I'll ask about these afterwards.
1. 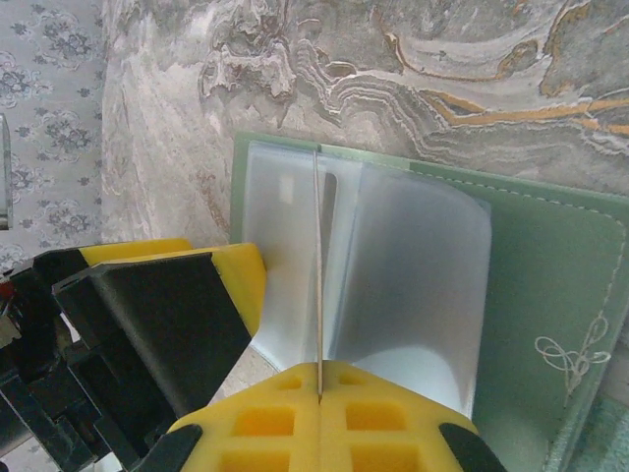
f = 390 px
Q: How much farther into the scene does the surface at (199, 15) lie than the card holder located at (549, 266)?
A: ~144 millimeters.
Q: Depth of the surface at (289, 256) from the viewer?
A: ~162 millimeters.
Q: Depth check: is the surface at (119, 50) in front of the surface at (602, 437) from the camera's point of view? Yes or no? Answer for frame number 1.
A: No.
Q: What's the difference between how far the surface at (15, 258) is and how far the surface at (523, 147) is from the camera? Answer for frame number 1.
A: ~405 millimeters.
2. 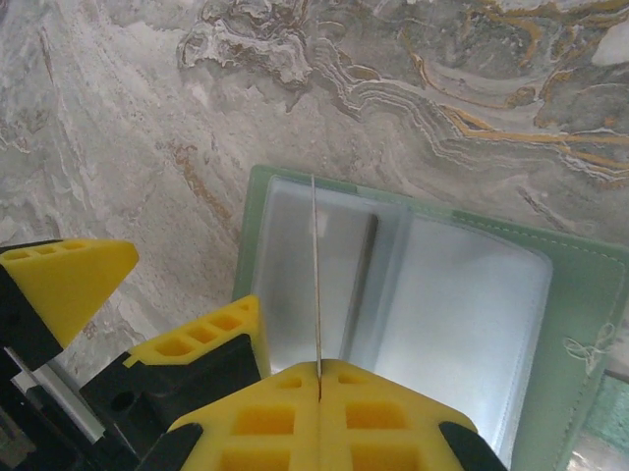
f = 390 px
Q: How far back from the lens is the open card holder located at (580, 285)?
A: ~127 millimeters.
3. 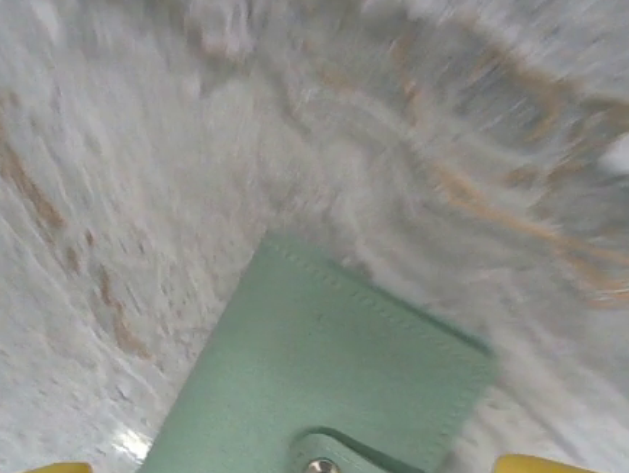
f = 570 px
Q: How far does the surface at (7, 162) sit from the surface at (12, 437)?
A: ~98 millimeters.
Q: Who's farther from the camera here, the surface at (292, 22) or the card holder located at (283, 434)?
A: The surface at (292, 22).
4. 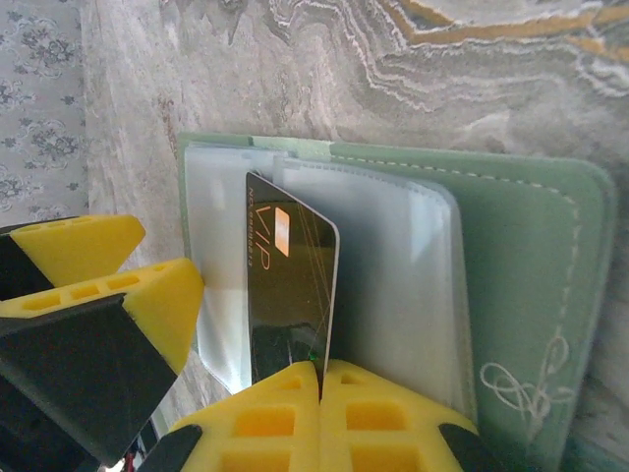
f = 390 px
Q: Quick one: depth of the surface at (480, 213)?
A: ~68 millimeters.
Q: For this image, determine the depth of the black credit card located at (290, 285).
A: ~102 millimeters.
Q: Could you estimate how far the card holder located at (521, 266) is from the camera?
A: ~64 millimeters.
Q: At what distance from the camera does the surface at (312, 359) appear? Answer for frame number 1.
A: ~155 millimeters.
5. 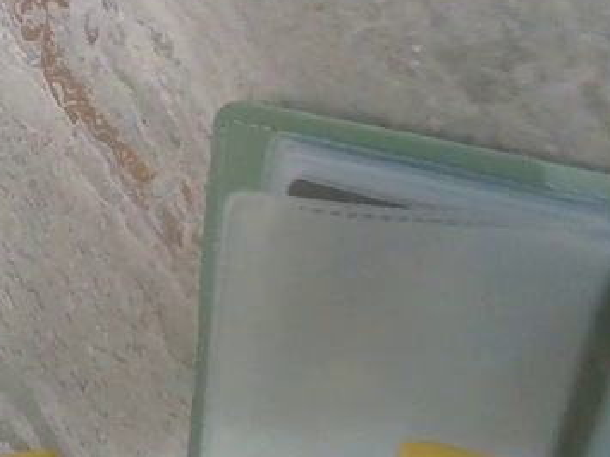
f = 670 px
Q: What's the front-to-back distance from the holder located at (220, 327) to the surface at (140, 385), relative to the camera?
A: ~23 millimeters.
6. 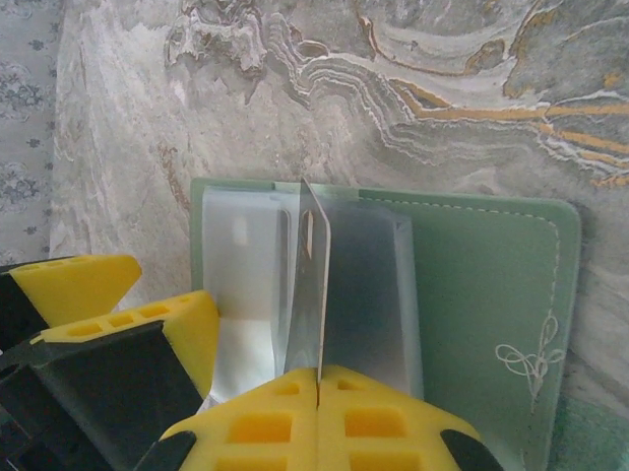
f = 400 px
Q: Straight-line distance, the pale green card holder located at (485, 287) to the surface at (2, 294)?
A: ~225 millimeters.
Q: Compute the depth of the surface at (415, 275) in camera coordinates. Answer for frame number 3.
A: ~172 millimeters.
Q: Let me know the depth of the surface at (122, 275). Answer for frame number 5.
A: ~164 millimeters.
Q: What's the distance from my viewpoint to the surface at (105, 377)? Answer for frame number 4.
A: ~117 millimeters.
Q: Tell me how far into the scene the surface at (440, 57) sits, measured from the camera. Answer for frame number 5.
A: ~111 millimeters.
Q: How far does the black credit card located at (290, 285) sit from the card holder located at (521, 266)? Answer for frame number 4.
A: ~57 millimeters.
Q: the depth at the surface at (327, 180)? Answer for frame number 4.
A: ~98 millimeters.
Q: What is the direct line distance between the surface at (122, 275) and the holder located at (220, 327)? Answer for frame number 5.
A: ~34 millimeters.
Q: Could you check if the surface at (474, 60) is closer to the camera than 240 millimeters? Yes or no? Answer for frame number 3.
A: Yes.
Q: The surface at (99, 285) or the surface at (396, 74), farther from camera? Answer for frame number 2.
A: The surface at (99, 285).
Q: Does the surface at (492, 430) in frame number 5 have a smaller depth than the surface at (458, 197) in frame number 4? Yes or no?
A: No.
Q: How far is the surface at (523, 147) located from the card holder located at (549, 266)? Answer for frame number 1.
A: ~29 millimeters.
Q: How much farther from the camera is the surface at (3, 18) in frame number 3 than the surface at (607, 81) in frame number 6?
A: 126 millimeters.
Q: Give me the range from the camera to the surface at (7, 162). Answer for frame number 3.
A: ~199 millimeters.
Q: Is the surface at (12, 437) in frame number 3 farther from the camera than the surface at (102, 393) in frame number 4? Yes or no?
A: Yes.
